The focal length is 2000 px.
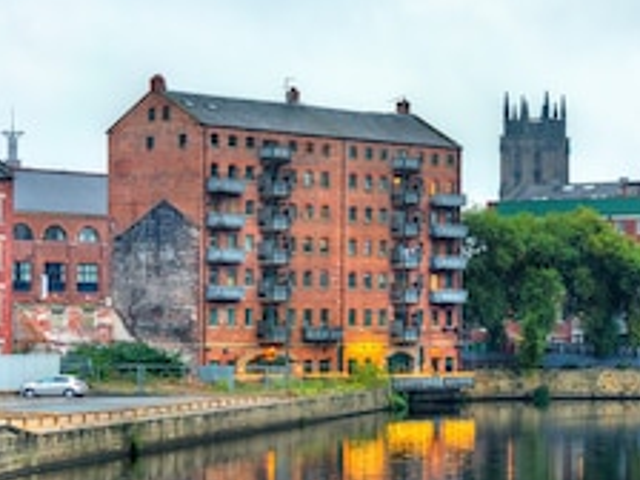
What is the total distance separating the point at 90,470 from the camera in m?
79.0

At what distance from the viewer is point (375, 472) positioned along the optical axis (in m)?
78.4

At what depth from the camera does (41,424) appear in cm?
7952

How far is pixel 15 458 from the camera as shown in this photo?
2917 inches

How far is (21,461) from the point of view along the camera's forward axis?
74.6m

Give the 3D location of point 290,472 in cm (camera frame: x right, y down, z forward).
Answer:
(-113, 900, 7829)

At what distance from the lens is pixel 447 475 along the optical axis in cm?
7736

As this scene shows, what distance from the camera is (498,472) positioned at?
78.9 metres

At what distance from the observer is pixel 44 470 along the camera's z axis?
76.2 metres

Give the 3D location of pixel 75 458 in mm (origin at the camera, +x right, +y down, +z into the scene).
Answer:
(-9429, 8497, 79782)

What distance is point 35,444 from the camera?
249ft
